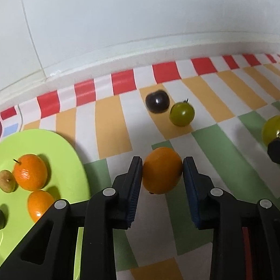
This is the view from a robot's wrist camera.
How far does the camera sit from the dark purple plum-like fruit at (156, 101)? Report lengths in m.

about 0.201 m

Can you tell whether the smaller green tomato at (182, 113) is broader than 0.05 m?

no

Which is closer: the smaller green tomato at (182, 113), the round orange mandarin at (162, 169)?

the round orange mandarin

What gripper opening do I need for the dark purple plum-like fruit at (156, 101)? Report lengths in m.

about 0.031 m

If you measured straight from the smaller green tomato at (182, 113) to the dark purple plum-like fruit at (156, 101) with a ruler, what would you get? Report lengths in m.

about 0.037 m

